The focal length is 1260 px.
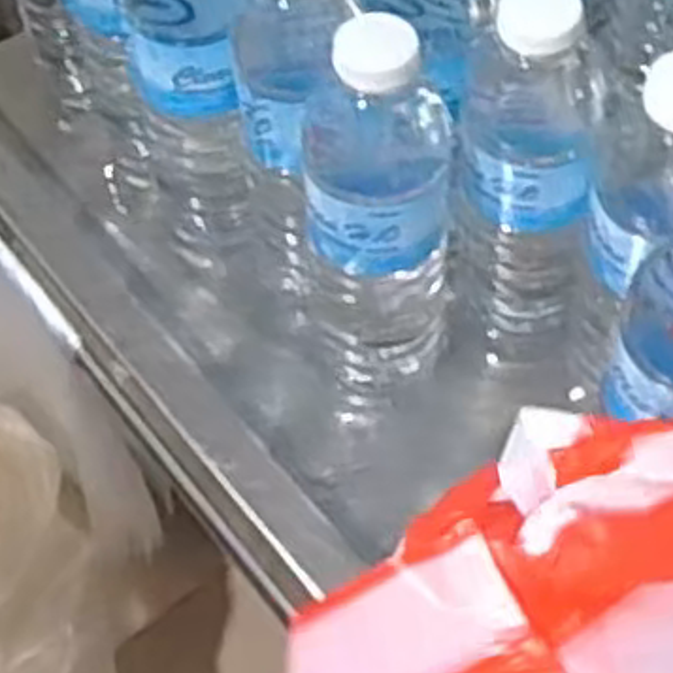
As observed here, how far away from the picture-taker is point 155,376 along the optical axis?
61.4cm

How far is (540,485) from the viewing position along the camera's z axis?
334 mm

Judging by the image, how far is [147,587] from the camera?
4.299 feet

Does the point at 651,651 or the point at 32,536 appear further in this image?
the point at 32,536

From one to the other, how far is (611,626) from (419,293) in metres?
0.331

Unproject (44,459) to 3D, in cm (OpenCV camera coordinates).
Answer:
(-27.0, 11.1, 119.3)

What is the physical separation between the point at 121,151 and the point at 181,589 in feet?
2.537

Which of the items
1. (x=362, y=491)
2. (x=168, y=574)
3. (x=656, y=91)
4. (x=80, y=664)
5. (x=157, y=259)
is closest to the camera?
(x=656, y=91)

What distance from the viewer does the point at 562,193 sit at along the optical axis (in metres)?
0.511

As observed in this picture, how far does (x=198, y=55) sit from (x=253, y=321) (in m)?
0.149

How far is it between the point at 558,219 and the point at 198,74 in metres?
0.170

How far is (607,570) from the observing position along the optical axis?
30.5cm

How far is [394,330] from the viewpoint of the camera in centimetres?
61.3

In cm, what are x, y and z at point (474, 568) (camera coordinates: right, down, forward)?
(3.2, 5.3, 29.8)

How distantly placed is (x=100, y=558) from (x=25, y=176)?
1.999 feet

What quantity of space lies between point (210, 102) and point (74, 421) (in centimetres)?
69.8

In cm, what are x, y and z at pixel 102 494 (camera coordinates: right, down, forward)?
(-22.3, 14.9, 123.3)

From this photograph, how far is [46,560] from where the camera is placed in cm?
116.6

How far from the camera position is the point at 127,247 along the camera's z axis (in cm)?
66.1

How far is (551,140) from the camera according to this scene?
1.653 feet

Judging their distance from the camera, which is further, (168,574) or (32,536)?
(168,574)

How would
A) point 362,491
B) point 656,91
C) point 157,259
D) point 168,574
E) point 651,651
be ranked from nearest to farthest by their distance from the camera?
point 651,651
point 656,91
point 362,491
point 157,259
point 168,574

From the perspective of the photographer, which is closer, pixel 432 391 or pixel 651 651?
pixel 651 651
